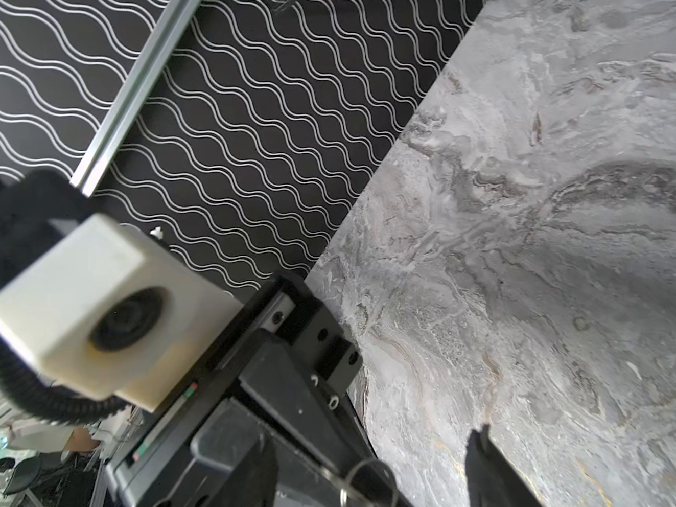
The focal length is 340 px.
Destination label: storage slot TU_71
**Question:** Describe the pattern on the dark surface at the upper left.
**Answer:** Pale wavy lines

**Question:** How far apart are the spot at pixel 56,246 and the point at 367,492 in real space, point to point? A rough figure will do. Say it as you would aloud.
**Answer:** Eleven centimetres.

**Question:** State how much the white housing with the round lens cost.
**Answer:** The photo can't show what the white housing cost, so I can't tell.

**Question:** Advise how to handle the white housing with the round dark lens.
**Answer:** Hold its sides, avoiding the lens

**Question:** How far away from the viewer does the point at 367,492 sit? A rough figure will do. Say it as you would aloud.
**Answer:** Eleven centimetres.

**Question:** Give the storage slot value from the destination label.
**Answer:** TU_71

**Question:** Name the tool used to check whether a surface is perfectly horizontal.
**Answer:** A spirit level

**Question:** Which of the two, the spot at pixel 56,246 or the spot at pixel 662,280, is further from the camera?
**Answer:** The spot at pixel 662,280.

